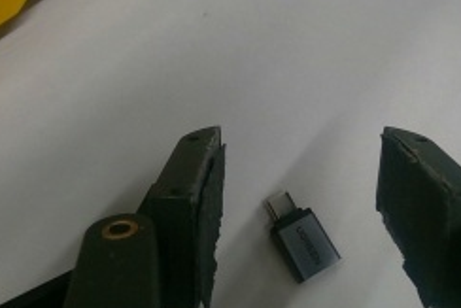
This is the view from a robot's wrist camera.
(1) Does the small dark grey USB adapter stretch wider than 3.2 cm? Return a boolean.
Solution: False
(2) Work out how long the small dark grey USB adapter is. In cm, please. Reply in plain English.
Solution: It's about 2.8 cm long.
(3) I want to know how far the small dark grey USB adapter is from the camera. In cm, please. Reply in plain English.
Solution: The depth is 12.5 cm.
